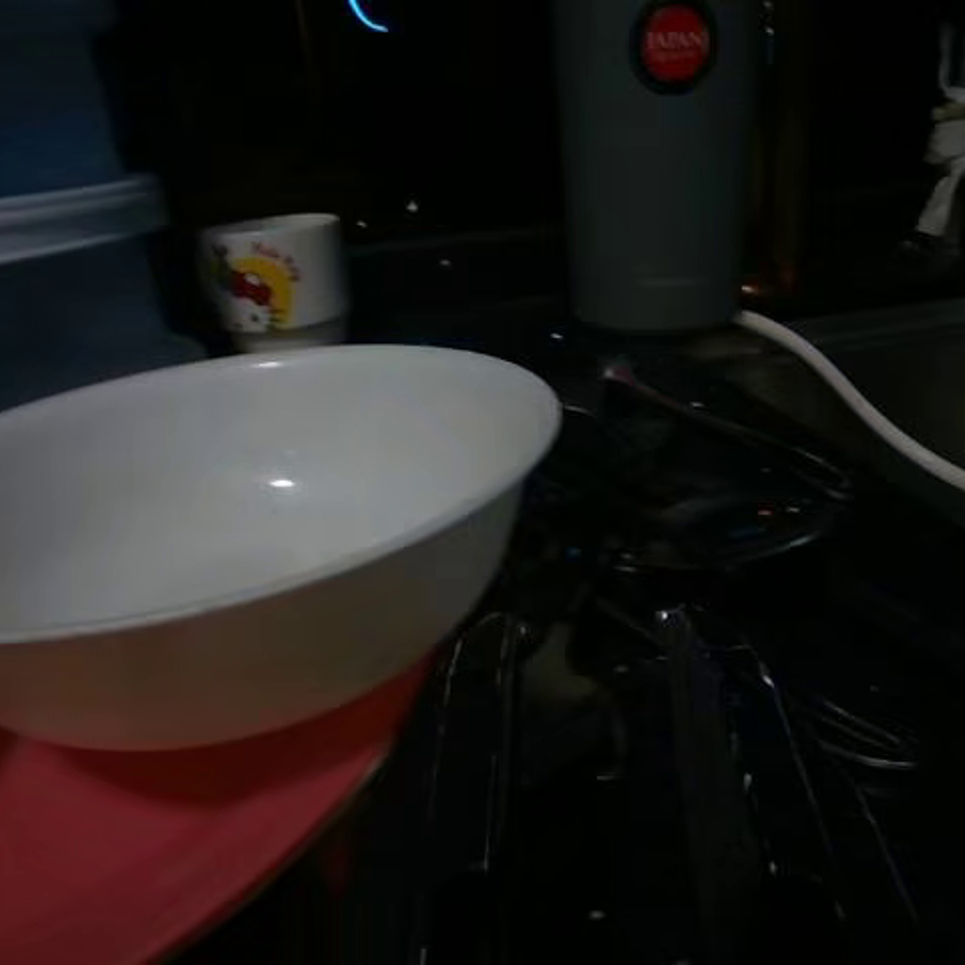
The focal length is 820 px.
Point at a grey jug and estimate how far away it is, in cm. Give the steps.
Location: (660, 163)
Edge pixels: (563, 166), (748, 166)
Size in the image = 748 - 563 = 185 px
Physical size ≈ 11.0 cm
Distance from the camera = focal length · physical size / size in the image = 820 · 11.0 / 185 = 48.8 cm
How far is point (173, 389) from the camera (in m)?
0.252
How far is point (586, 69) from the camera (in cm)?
45.5
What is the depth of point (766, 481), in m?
0.292
